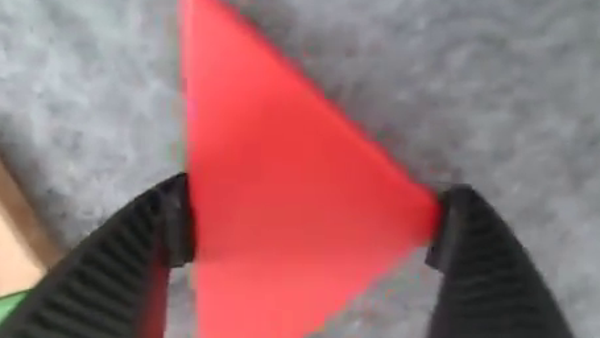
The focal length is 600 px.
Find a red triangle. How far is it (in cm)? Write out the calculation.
Location: (306, 211)
Edges: (191, 194), (413, 182)
Span in pixels = √((413 − 191)² + (194 − 182)²) = 222 px
True span ≈ 4.1 cm
Depth = focal length × true span / span in pixels = 600 × 4.1 / 222 = 11.1 cm
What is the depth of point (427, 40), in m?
0.10
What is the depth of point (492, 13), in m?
0.10
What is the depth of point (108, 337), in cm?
8.3
